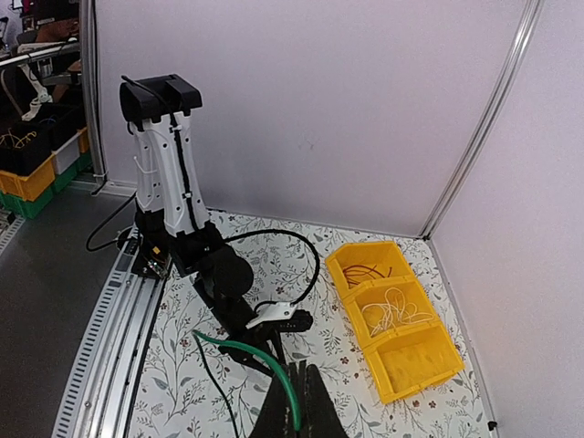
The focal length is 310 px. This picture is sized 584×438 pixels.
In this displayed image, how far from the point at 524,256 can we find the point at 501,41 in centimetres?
51.9

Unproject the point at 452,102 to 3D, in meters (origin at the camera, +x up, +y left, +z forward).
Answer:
(0.290, -0.404, 0.685)

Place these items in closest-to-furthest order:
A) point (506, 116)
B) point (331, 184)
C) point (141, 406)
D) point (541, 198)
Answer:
point (141, 406)
point (541, 198)
point (506, 116)
point (331, 184)

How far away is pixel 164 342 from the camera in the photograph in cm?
51.9

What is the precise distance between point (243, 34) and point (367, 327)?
2.209ft

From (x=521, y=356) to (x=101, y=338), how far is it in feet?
2.77

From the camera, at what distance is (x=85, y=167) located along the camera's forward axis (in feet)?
2.77

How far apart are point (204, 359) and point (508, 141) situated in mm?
828

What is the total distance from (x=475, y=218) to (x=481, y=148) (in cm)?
19.3

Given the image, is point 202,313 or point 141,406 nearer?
point 141,406

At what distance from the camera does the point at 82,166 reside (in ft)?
2.72

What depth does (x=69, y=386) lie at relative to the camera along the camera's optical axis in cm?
39.4

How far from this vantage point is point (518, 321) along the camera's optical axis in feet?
1.71

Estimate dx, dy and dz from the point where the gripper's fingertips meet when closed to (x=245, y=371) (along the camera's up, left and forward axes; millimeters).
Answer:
(-228, 87, 420)

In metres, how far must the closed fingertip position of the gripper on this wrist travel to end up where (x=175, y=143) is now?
0.38

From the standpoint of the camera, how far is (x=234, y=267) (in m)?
0.40

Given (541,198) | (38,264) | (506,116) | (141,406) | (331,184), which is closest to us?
(141,406)

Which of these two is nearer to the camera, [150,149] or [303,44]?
[150,149]

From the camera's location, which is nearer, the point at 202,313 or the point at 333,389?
the point at 333,389

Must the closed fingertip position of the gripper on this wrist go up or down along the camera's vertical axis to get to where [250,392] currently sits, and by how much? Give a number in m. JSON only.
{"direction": "down", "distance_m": 0.256}

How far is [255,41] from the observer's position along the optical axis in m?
0.61

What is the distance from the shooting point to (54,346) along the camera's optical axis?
43.7 cm

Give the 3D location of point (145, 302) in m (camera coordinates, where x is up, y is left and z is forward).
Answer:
(-0.175, 0.302, 0.572)

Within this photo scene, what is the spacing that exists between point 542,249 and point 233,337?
2.024 ft

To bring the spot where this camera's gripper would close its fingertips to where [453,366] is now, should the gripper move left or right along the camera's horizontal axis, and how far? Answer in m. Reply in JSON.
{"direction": "right", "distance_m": 0.321}

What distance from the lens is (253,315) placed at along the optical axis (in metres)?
0.46

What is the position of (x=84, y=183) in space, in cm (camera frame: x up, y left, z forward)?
(10.0, 62.9, 79.1)
